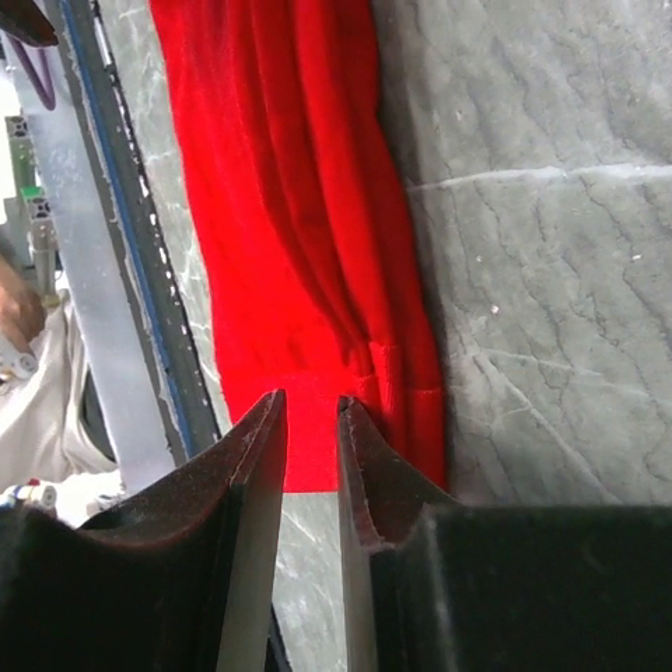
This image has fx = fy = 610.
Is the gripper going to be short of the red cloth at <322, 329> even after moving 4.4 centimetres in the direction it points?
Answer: nope
